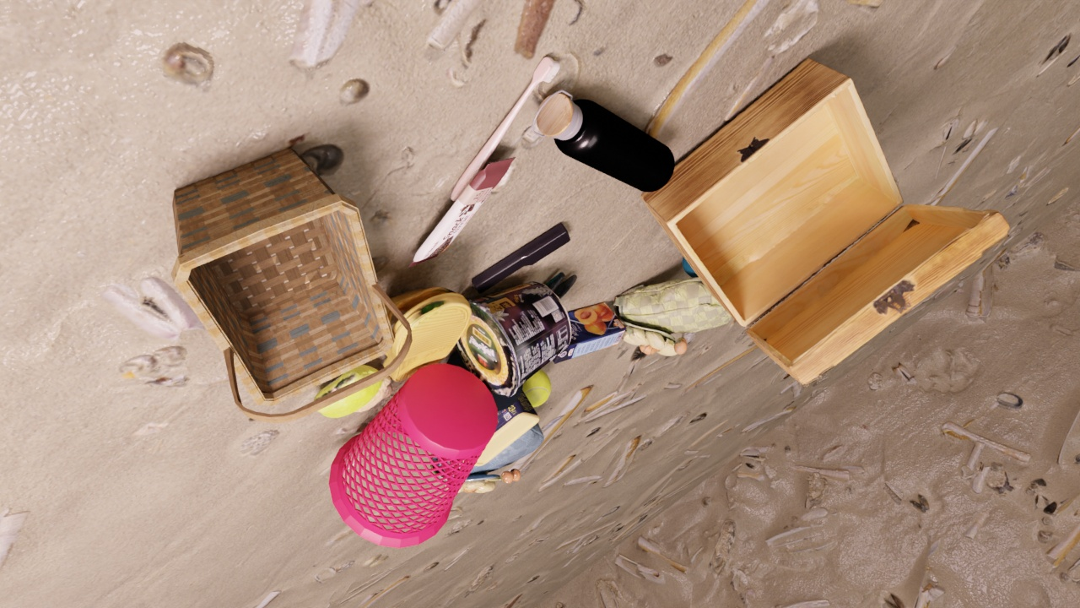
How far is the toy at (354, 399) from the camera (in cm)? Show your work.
Edges: (318, 412), (389, 380)
Actual size across the line of sight: about 10.1 cm
Size in the image = sqrt((389 - 318)^2 + (412 - 380)^2) = 78 px
Focal length: about 770 px
Depth = focal length * actual size / size in the image = 770 * 10.1 / 78 = 99.7 cm
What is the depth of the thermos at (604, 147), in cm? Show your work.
Edges: (539, 107), (673, 173)
Actual size across the line of sight: about 16.1 cm
Size in the image = sqrt((673 - 539)^2 + (173 - 107)^2) = 149 px
Depth = focal length * actual size / size in the image = 770 * 16.1 / 149 = 83.2 cm
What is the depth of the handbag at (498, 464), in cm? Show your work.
Edges: (460, 492), (544, 434)
Actual size across the line of sight: about 17.3 cm
Size in the image = sqrt((544 - 460)^2 + (492 - 434)^2) = 102 px
Depth = focal length * actual size / size in the image = 770 * 17.3 / 102 = 130.6 cm
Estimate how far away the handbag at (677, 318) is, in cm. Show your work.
Edges: (618, 316), (732, 316)
Actual size across the line of sight: about 18.0 cm
Size in the image = 732 - 618 = 114 px
Depth = focal length * actual size / size in the image = 770 * 18.0 / 114 = 121.6 cm
